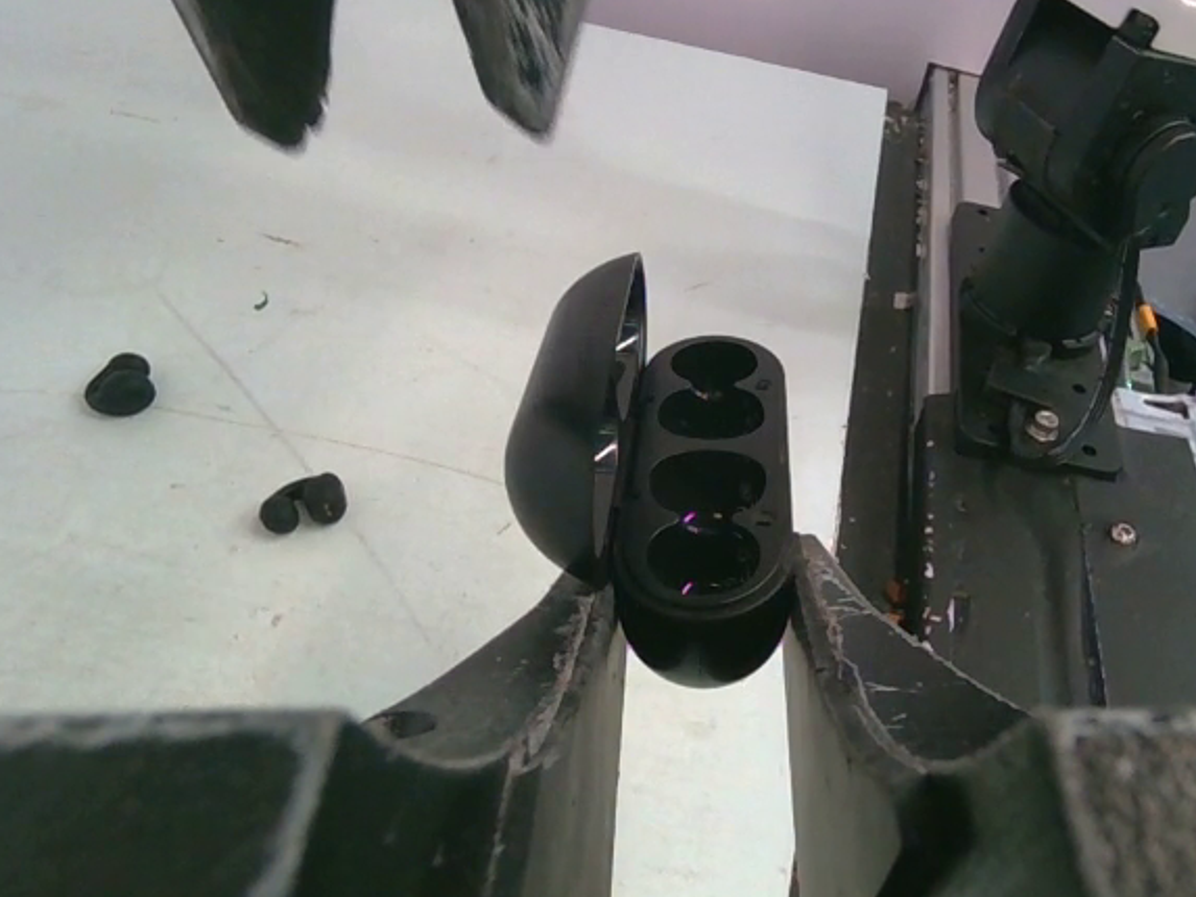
* **the glossy black earbud at pixel x=115, y=393–the glossy black capsule-shaped charging case at pixel x=646, y=445 distance:** 0.28 meters
* **the glossy black capsule-shaped charging case at pixel x=646, y=445 measured width:** 0.04 meters
* **the glossy black capsule-shaped charging case at pixel x=646, y=445 distance from lens:** 0.13 meters
* **distance from camera to the glossy black earbud at pixel x=115, y=393:** 0.32 meters
